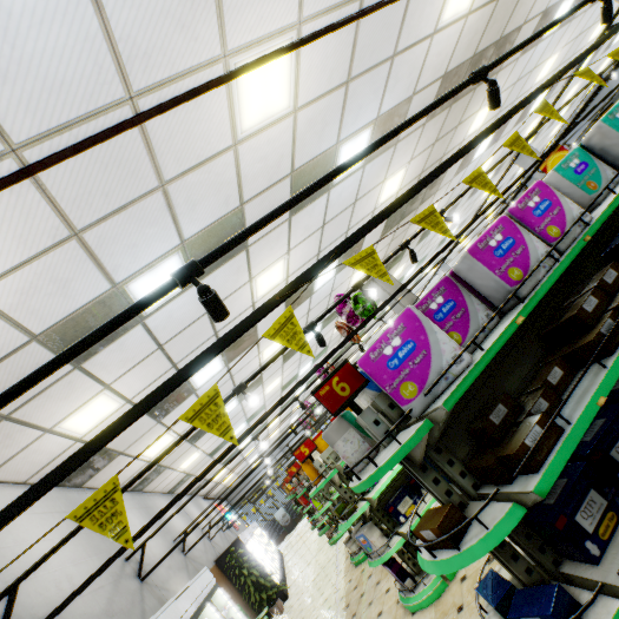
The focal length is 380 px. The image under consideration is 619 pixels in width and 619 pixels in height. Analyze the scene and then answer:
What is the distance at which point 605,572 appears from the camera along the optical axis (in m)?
1.81

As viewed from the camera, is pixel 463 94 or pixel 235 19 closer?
pixel 235 19

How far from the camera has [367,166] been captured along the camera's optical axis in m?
6.77

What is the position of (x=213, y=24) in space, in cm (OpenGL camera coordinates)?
(-73, 219, -307)

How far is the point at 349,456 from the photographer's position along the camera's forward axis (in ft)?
8.13

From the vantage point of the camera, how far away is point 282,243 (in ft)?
21.0

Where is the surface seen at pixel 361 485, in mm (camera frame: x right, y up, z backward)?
(307, -1029, -2138)

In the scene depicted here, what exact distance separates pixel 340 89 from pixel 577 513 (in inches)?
190

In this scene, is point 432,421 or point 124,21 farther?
point 124,21

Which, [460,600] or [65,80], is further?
[460,600]

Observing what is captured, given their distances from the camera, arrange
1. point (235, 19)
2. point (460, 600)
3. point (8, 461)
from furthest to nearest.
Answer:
point (8, 461) → point (460, 600) → point (235, 19)

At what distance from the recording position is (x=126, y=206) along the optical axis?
3621 millimetres

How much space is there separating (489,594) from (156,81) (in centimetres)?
425

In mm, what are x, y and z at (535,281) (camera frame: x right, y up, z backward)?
(1478, 179, -2409)

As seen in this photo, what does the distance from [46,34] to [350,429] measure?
3.04m

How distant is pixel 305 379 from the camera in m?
4.40

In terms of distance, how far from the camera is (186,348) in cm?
646

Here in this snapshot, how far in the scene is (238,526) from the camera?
21.5m

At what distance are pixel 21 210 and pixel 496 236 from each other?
3456 mm

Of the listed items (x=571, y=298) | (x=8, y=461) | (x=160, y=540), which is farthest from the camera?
(x=160, y=540)

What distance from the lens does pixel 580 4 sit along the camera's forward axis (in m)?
3.80

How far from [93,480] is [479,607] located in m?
7.52

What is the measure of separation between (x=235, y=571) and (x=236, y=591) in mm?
505
